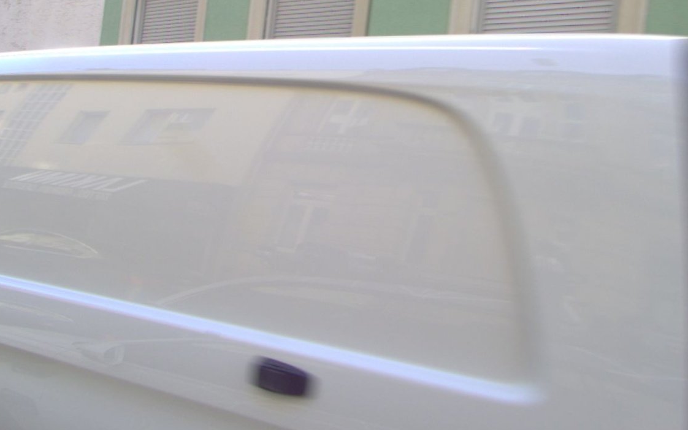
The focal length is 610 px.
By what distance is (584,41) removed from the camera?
1.14 metres

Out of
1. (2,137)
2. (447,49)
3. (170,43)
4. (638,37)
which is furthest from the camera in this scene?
(2,137)

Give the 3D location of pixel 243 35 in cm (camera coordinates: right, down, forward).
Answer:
(-21, -35, 124)

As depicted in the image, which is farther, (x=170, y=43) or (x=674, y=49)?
(x=170, y=43)

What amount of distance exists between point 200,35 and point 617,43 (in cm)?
79

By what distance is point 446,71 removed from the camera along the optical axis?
115cm

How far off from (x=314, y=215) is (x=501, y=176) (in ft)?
1.20

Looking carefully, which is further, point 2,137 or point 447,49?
point 2,137

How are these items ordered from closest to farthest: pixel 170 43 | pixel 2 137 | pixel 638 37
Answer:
pixel 638 37 → pixel 170 43 → pixel 2 137

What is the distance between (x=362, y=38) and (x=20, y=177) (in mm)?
992

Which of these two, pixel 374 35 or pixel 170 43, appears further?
pixel 170 43

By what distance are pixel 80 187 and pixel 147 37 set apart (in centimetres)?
34

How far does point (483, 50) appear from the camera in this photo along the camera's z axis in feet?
4.18

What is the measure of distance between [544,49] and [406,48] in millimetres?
295

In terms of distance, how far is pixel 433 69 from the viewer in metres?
1.15

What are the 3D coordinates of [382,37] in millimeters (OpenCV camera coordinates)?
(75, -332, 1191)

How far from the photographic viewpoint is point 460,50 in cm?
129

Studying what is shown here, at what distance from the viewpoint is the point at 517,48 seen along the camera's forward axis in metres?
1.15

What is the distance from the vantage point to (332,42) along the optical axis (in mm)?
1289

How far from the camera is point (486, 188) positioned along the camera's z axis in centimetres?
106

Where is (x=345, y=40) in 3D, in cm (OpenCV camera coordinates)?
(0, -35, 126)

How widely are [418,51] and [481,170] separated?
0.37 m

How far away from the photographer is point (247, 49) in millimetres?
1450
